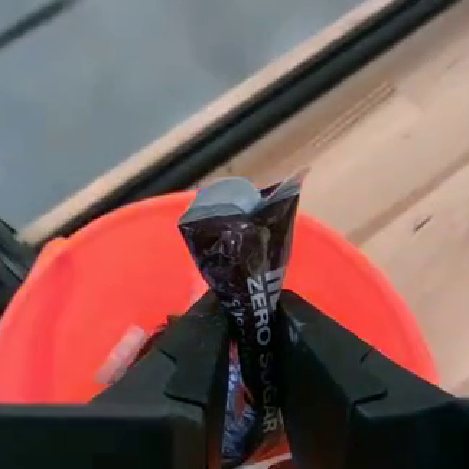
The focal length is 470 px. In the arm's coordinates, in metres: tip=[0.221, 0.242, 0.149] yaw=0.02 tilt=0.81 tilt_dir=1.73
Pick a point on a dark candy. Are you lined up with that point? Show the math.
Dark candy: pixel (243, 257)
Spot straight below the gripper: (254, 313)
Gap right in the picture ≈ 0.000 m
Gap up in the picture ≈ 0.002 m
Picture right, in the arm's axes = (cos(yaw), sin(yaw)) = (cos(0.02), sin(0.02)) = (1.000, 0.020)
Picture up, in the arm's axes = (-sin(yaw), cos(yaw)) = (-0.020, 1.000)
Move = gap right × picture right + gap up × picture up = 0.000 × (1.000, 0.020) + 0.002 × (-0.020, 1.000) = (0.000, 0.002) m
Goal = tip + move = (0.221, 0.242) + (0.000, 0.002) = (0.221, 0.244) m
Distance to move = √(0.000² + 0.002²) = 0.002 m
Lined up (within 0.02 m)? 0.002 < 0.02, so yes
